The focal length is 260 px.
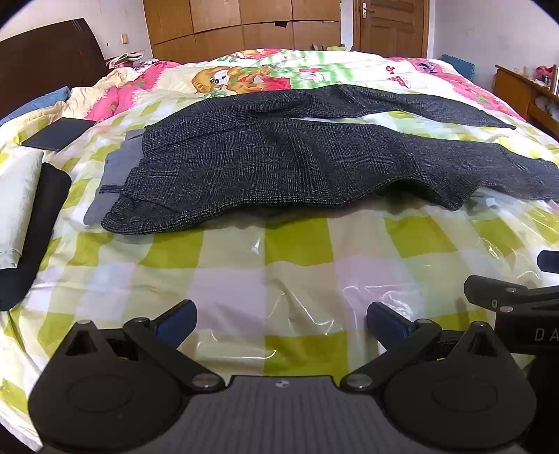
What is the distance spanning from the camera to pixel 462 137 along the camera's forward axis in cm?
35.2

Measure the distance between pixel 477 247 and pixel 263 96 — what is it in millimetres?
359

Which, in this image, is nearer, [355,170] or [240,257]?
[240,257]

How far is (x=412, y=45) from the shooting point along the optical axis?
77.53 inches

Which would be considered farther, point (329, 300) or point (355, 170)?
point (355, 170)

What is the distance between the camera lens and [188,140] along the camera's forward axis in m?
0.339

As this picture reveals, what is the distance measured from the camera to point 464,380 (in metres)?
0.049

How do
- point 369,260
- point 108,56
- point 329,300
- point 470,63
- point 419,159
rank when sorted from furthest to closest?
point 470,63
point 108,56
point 419,159
point 369,260
point 329,300

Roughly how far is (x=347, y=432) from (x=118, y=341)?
0.083 meters

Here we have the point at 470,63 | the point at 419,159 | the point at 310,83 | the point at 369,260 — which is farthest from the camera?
the point at 470,63

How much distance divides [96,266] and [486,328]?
287mm

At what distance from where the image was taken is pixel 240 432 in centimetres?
4.2

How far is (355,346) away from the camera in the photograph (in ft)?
0.464

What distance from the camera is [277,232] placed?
0.710ft

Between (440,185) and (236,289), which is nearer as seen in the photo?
(236,289)

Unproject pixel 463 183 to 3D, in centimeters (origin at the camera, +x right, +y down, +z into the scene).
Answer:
(22.6, -7.3, 26.4)

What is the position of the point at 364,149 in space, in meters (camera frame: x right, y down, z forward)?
(0.108, -0.122, 0.319)

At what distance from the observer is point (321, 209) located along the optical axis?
23.2 cm

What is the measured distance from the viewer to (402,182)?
0.250 m

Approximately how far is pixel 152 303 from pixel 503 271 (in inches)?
11.67

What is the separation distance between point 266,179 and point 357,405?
24.0 cm

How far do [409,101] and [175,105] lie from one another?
50.1 centimetres

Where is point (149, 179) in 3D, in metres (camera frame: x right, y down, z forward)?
(-0.166, -0.077, 0.286)
